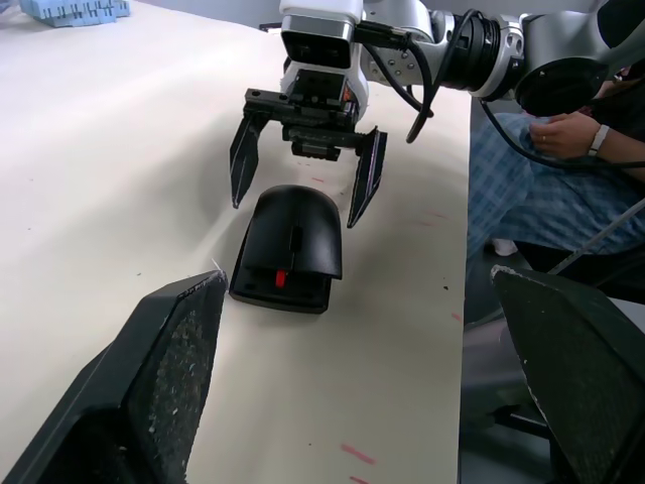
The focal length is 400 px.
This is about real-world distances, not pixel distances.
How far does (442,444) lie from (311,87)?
0.226m

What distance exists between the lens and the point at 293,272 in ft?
0.722

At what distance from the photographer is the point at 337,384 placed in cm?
19.9

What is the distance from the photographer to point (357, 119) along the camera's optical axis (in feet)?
0.981

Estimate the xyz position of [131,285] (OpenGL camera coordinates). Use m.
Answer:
(-0.113, -0.026, -0.231)

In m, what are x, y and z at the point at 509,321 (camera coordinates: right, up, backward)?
(0.045, -0.020, -0.096)

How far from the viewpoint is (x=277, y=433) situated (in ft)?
0.580

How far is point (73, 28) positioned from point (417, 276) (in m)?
0.667

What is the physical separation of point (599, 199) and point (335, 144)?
0.835 meters

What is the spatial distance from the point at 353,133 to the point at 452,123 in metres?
0.277

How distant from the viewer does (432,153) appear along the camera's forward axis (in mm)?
429

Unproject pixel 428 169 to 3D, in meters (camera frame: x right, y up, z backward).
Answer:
(0.106, 0.072, -0.399)

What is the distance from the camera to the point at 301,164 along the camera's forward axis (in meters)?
0.366

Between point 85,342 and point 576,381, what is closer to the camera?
point 576,381

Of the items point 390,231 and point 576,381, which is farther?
point 390,231

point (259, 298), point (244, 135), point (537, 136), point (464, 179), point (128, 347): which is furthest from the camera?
point (537, 136)

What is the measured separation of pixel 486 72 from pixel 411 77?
60mm

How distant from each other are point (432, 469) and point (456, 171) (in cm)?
30.0

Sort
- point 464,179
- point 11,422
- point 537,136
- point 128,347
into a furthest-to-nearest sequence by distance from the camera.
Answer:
point 537,136 → point 464,179 → point 11,422 → point 128,347

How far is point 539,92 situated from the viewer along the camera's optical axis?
322mm

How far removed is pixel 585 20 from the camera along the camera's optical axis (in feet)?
0.988

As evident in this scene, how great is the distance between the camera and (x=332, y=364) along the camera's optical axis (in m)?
0.208

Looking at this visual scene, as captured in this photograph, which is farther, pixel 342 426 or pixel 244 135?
pixel 244 135
